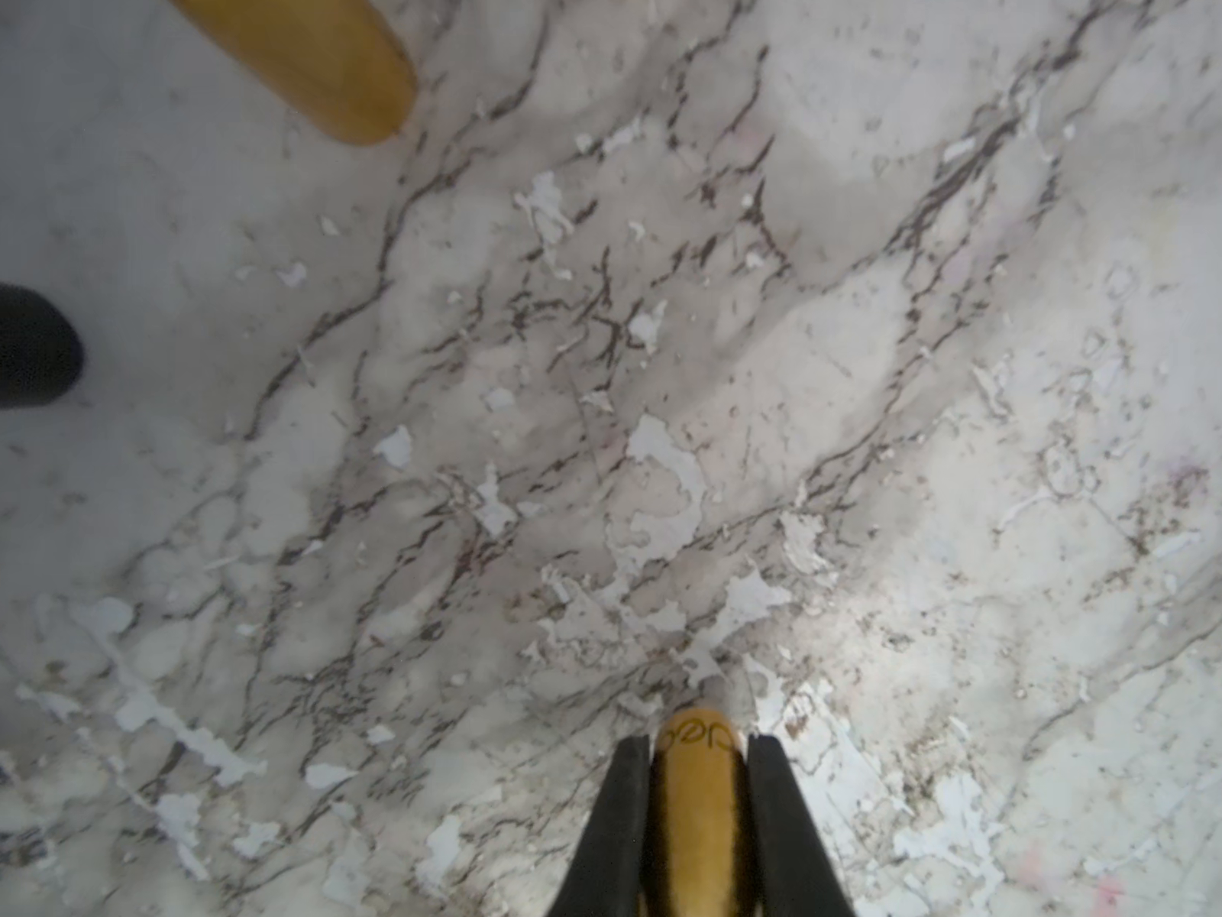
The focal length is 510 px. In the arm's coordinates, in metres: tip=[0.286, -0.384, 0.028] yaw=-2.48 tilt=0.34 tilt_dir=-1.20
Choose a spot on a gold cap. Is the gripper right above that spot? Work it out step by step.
Gold cap: pixel (696, 794)
Going straight down, the gripper lands at: (688, 758)
Error right in the image ≈ -0.001 m
Error up in the image ≈ 0.007 m (as if seen from straight overhead; perspective puts the point's pixel below the landing spot)
Image right, in the arm's axes = (cos(yaw), sin(yaw)) = (cos(-2.48), sin(-2.48)) = (-0.789, -0.614)
Image up, in the arm's axes = (-sin(yaw), cos(yaw)) = (0.614, -0.789)
Move = error right × image right + error up × image up = -0.001 × (-0.789, -0.614) + 0.007 × (0.614, -0.789) = (0.005, -0.005) m
New position = tip + move = (0.286, -0.384) + (0.005, -0.005) = (0.291, -0.389) m
Distance to move = √(0.005² + (-0.005)²) = 0.007 m
Lined up (within 0.02 m)? 0.007 < 0.02, so yes
